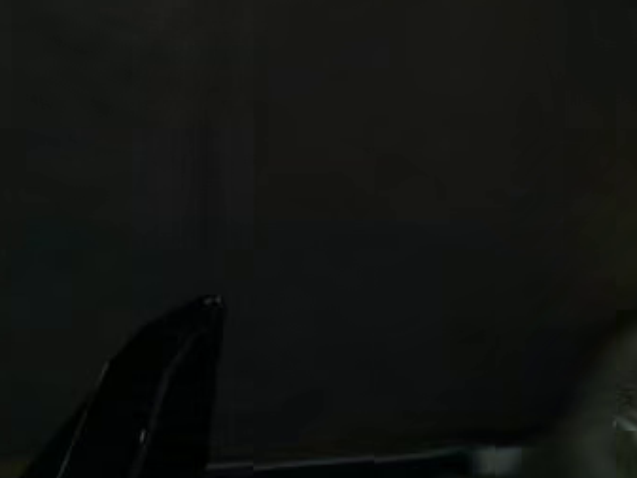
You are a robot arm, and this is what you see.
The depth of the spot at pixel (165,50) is 524 millimeters.
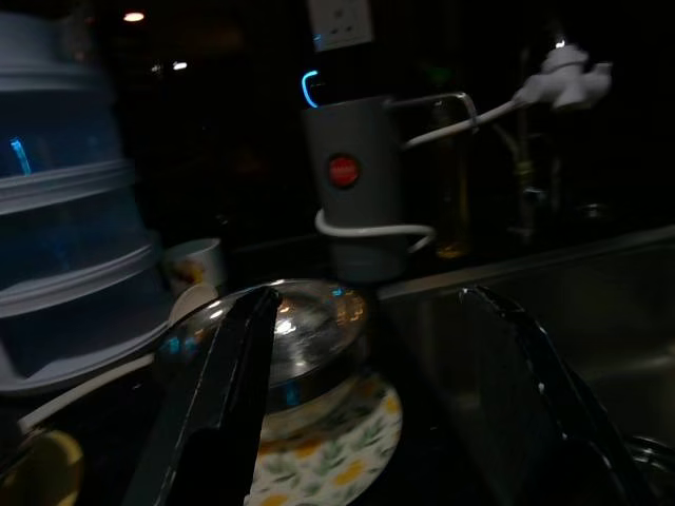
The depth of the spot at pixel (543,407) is 67 millimeters.
